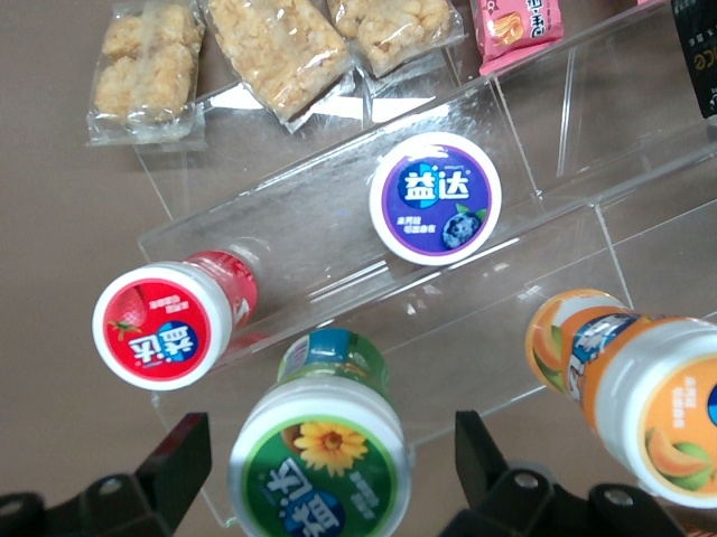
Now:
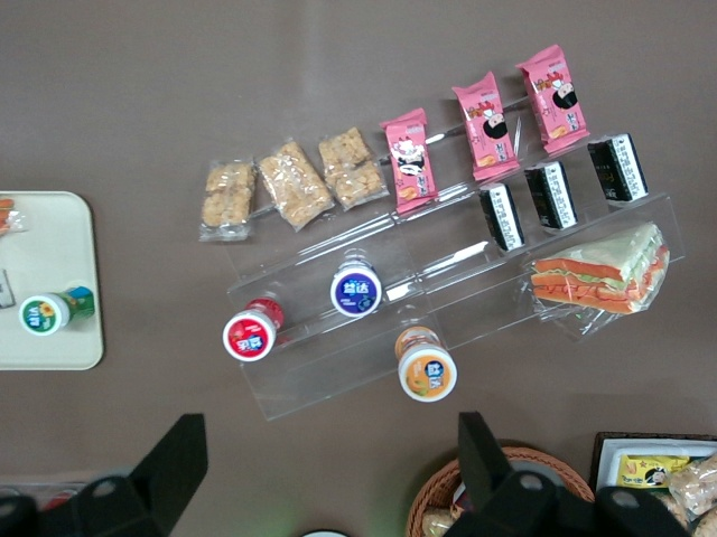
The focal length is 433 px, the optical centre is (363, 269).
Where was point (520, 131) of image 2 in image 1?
out of view
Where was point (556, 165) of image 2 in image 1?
out of view
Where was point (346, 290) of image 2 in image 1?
[412, 192]
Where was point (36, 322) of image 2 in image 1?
out of view
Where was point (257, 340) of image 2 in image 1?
[180, 336]
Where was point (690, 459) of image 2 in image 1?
out of view
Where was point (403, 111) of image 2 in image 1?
out of view
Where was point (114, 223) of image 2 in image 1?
out of view
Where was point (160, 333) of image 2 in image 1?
[42, 339]
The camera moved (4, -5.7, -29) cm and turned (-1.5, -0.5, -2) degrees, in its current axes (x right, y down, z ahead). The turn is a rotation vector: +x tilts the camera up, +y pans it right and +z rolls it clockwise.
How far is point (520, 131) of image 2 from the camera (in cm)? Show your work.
In image 1: out of view, so can't triangulate
Depth: about 59.9 cm
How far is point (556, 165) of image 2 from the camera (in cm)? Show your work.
In image 1: out of view, so can't triangulate
Depth: about 47.4 cm
